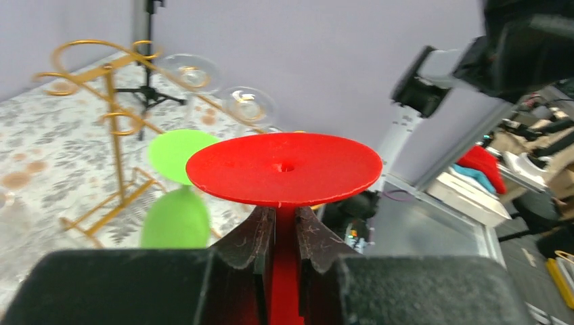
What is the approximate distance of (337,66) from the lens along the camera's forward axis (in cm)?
80.6

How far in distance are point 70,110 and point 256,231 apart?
779mm

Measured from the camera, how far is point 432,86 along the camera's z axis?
547 mm

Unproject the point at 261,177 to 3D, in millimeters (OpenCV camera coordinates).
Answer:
(-10, 4, 105)

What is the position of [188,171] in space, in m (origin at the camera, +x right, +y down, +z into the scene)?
(-0.036, 0.002, 0.105)

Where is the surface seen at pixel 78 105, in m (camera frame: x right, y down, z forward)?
(-0.503, -0.145, 0.690)

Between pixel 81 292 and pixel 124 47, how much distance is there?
1.074 m

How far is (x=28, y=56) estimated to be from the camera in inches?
24.99

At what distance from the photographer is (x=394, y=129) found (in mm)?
607

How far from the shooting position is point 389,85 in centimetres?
79.6

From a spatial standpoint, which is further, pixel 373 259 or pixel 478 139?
pixel 478 139

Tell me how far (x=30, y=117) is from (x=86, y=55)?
0.825 ft

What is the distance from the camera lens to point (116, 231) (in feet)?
1.740

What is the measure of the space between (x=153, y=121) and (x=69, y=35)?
11.05 inches

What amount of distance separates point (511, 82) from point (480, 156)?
1015 mm

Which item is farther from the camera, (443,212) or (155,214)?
(443,212)

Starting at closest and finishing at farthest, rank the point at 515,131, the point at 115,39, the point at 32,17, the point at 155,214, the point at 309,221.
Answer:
the point at 309,221, the point at 155,214, the point at 32,17, the point at 115,39, the point at 515,131

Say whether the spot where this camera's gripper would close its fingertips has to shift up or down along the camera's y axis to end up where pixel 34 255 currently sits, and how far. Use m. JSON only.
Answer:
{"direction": "down", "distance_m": 0.125}

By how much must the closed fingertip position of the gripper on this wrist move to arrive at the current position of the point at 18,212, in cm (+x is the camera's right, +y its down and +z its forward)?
(-34.0, 4.1, 21.6)

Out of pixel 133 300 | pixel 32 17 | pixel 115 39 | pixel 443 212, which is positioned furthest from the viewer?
pixel 443 212

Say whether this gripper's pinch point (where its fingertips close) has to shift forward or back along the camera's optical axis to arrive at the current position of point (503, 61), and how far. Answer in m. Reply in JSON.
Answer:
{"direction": "forward", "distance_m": 0.060}

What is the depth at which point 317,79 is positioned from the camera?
2.777 feet

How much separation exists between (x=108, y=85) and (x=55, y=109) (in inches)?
17.99

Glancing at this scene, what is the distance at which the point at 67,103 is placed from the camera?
2.235ft

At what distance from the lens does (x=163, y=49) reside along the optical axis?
92.9cm

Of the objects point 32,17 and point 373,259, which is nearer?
point 373,259

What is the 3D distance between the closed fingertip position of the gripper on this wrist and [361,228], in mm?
629
